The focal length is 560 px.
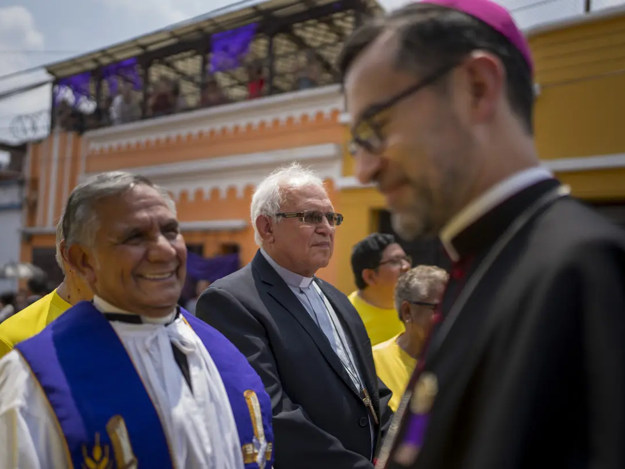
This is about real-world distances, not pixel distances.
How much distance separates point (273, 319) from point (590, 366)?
5.64 ft

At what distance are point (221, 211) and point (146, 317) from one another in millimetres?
9277

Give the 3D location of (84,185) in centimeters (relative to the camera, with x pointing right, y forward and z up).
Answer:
(-71, 176, 15)

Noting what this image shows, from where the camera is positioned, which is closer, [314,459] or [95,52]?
[314,459]

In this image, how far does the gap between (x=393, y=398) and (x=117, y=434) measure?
164 cm

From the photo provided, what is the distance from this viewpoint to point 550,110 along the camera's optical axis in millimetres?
7187

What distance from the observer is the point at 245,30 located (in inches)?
433

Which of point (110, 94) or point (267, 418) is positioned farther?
point (110, 94)

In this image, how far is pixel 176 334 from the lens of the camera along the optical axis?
1.82m

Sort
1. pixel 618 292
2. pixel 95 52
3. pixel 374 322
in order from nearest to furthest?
pixel 618 292, pixel 374 322, pixel 95 52

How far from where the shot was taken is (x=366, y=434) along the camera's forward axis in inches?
92.9

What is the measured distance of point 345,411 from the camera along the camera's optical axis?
2317mm

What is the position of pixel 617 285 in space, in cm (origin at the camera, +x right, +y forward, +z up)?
(43, 78, -7)

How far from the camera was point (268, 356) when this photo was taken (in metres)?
2.27

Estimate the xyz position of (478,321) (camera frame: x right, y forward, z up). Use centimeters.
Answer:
(26, 89, -14)

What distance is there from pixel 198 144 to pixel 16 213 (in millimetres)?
7310

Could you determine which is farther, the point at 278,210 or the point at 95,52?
the point at 95,52

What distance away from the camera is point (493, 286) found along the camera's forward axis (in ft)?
2.99

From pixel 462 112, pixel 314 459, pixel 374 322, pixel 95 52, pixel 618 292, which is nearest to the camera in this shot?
pixel 618 292

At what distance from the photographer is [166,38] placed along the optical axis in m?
12.5

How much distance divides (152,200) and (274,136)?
8.55 meters

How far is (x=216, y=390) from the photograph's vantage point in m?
1.81

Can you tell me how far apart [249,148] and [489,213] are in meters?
9.77
